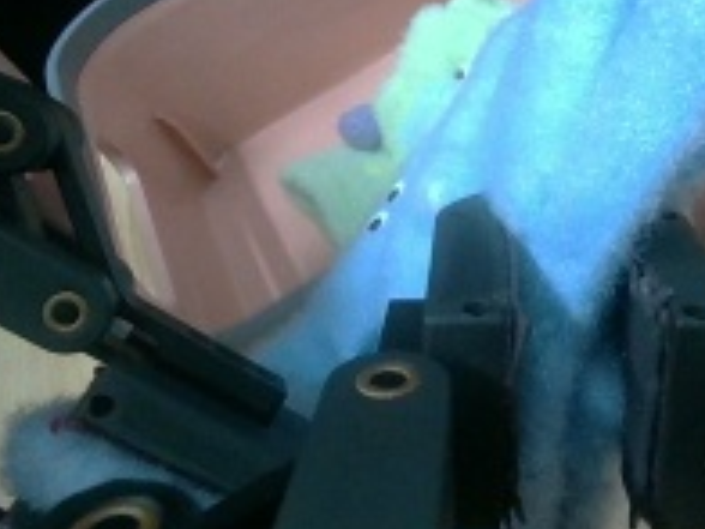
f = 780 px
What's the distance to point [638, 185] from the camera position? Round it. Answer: 0.08m
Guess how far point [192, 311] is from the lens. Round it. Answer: 0.26m
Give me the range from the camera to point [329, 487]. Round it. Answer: 0.06m
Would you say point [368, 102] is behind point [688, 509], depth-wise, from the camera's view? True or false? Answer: True
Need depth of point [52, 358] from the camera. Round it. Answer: 0.34m
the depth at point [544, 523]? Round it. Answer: 0.09m
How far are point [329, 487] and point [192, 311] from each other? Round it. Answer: 0.21m
